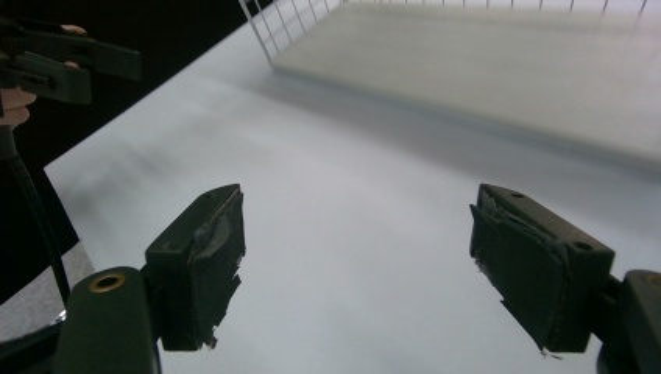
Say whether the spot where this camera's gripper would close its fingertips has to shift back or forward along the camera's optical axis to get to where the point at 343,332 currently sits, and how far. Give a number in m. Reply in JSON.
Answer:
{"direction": "forward", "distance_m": 0.097}

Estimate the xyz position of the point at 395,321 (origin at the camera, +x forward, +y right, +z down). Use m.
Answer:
(0.204, 0.039, 0.082)

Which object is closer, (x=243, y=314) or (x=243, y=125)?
(x=243, y=314)

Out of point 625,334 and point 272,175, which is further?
point 272,175

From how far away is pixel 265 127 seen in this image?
365 millimetres

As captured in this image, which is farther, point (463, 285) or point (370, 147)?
point (370, 147)

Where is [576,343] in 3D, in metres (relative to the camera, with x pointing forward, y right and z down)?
(0.071, 0.052, 0.033)

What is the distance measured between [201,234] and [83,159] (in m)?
0.464

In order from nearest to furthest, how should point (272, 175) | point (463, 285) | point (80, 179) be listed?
point (463, 285) → point (272, 175) → point (80, 179)

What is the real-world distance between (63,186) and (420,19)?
1.534 feet

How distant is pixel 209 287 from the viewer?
7.5 centimetres

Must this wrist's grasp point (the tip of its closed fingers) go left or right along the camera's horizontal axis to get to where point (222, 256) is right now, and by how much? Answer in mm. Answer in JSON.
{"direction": "left", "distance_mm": 35}

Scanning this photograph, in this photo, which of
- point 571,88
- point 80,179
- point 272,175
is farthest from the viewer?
point 80,179

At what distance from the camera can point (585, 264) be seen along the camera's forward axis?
0.216 ft

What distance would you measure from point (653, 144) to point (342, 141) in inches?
8.56

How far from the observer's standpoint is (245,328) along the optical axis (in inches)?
9.04

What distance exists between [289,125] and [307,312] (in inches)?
7.82

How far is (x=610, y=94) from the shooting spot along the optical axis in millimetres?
238

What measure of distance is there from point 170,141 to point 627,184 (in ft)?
1.394

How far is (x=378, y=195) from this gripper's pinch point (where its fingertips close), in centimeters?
15.6

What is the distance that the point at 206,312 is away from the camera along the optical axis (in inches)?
2.90

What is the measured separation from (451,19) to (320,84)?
0.156 m

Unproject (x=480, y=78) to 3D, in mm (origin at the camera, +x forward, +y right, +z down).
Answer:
(290, 130, -93)

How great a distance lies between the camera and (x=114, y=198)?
363 millimetres

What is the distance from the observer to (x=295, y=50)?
426 millimetres

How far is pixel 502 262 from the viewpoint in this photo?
87 millimetres

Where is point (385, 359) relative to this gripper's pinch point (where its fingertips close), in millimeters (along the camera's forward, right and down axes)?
(80, 23, 92)
